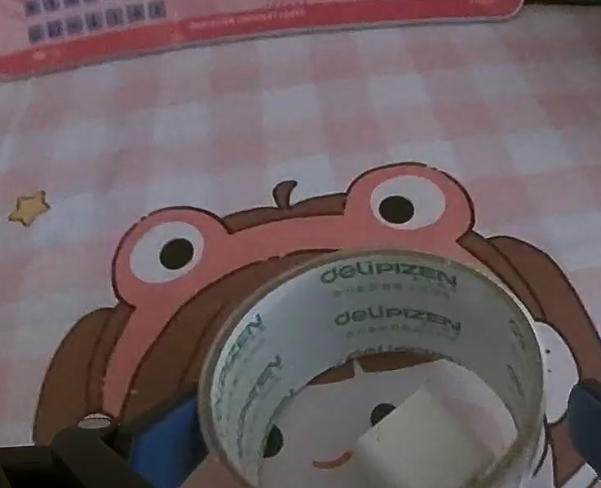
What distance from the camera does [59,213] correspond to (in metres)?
0.250

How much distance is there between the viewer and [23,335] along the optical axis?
0.213 m

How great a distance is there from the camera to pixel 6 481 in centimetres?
7.6

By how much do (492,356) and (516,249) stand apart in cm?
7.3

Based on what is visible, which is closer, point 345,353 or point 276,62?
point 345,353

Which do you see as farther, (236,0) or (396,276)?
(236,0)

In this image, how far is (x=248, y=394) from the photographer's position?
0.163 meters

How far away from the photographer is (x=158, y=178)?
0.258m

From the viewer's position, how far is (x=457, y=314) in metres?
0.163

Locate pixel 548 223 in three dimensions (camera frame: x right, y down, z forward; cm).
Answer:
(9.7, -0.8, 22.4)

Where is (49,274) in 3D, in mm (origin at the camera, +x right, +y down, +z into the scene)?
(-102, 12, 230)

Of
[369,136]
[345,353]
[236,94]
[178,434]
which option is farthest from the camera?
[236,94]

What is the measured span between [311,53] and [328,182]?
3.80 inches

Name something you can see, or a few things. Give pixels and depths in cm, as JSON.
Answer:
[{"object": "pink cartoon desk mat", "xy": [475, 137], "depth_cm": 25.8}]

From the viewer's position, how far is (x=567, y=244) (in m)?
0.217

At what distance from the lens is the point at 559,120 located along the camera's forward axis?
0.263m

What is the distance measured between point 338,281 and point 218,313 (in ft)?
0.194

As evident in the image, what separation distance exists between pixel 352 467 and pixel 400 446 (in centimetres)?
2.0
